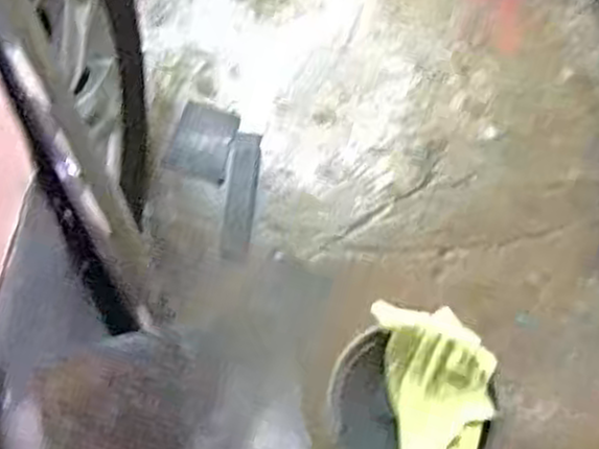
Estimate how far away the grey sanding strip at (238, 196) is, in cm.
143.1
